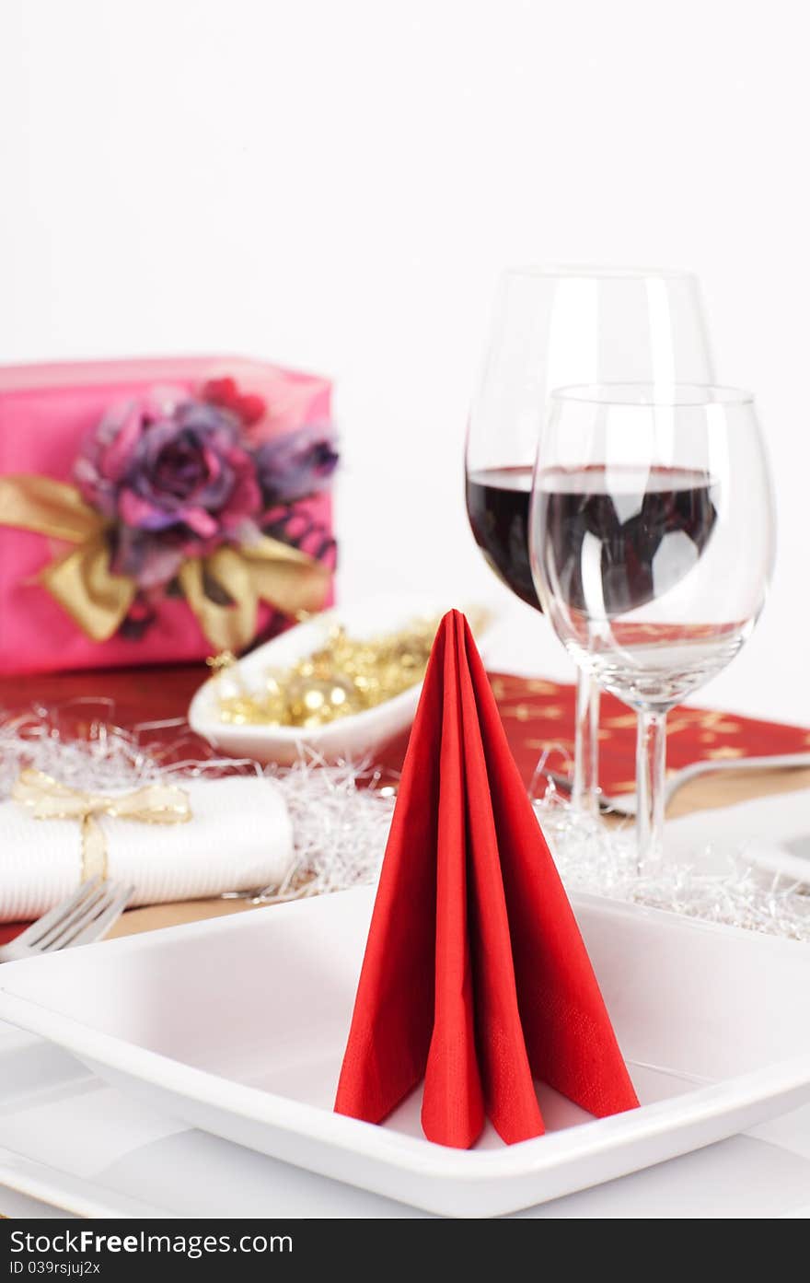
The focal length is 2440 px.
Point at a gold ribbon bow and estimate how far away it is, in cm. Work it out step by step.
Pixel: (97, 806)
Opposite edges: (15, 799), (190, 818)
Apparent span = sqrt((190 - 15)**2 + (818 - 799)**2) = 176 px
True span ~ 6.5 cm
Depth = focal length * true span / apparent span = 2440 * 6.5 / 176 = 90.1 cm
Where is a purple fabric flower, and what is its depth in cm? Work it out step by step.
Pixel: (168, 484)
Opposite edges: (147, 399), (186, 555)
Apparent span = sqrt((186 - 147)**2 + (555 - 399)**2) = 161 px
True span ~ 8.5 cm
Depth = focal length * true span / apparent span = 2440 * 8.5 / 161 = 128.8 cm
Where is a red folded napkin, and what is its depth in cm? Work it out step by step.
Pixel: (473, 938)
Opposite edges: (446, 614), (508, 1142)
Apparent span = sqrt((508 - 446)**2 + (1142 - 614)**2) = 532 px
True span ~ 15.3 cm
Depth = focal length * true span / apparent span = 2440 * 15.3 / 532 = 70.2 cm
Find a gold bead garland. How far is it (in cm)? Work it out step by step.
Pixel: (332, 678)
Opposite edges: (219, 711), (483, 621)
Apparent span = sqrt((483 - 219)**2 + (711 - 621)**2) = 279 px
True span ~ 13.3 cm
Depth = focal length * true span / apparent span = 2440 * 13.3 / 279 = 116.3 cm
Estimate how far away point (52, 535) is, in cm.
128.0
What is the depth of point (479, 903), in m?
0.702
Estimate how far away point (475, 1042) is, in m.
0.701
